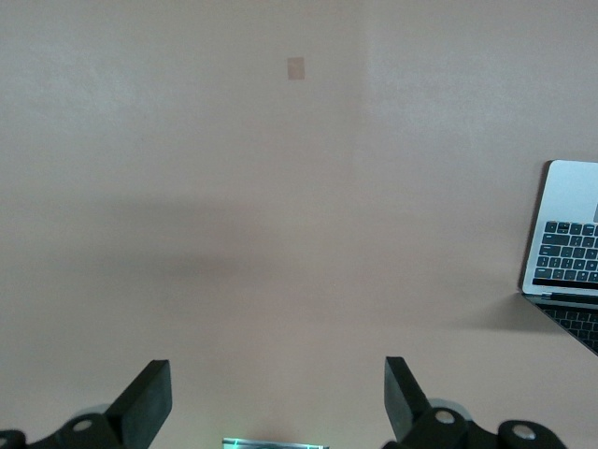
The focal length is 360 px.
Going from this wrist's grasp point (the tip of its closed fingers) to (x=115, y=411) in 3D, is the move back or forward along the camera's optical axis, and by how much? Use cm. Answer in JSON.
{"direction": "back", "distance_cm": 5.0}

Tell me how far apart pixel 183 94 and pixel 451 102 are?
0.389 metres

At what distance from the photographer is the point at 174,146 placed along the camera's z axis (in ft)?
1.786

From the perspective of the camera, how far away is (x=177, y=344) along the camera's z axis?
0.619 meters

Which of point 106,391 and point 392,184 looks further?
point 106,391

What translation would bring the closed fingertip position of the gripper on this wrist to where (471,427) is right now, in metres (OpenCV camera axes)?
(0.059, -0.005, -0.062)

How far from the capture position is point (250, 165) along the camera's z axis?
547 millimetres

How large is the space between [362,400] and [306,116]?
487 mm

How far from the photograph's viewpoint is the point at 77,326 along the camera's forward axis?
0.618 meters

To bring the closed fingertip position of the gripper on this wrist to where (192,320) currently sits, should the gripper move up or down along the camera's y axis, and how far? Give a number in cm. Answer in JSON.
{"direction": "down", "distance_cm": 9.2}

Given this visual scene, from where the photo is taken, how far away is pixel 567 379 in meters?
0.610

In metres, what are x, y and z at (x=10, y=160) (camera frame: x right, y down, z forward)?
(-0.452, -0.106, 0.557)

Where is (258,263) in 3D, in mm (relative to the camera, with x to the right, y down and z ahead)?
(-70, 55, 581)

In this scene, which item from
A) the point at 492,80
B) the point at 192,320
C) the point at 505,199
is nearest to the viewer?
the point at 492,80

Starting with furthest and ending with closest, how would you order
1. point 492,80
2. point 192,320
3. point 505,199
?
1. point 192,320
2. point 505,199
3. point 492,80

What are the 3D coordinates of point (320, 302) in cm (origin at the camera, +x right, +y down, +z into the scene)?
(3.0, 12.1, 59.2)

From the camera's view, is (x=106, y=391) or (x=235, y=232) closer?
(x=235, y=232)

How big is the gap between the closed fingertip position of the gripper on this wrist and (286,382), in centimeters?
50.7

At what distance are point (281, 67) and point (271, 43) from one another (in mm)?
35

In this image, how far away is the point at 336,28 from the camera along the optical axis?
50.1cm

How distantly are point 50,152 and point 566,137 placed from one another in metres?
0.773

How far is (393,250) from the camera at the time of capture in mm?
569

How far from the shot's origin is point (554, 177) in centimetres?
53.1

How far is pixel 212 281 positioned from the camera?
591 millimetres

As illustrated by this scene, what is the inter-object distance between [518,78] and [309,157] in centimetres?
31.5

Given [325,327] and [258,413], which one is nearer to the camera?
[325,327]

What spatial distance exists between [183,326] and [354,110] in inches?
17.50
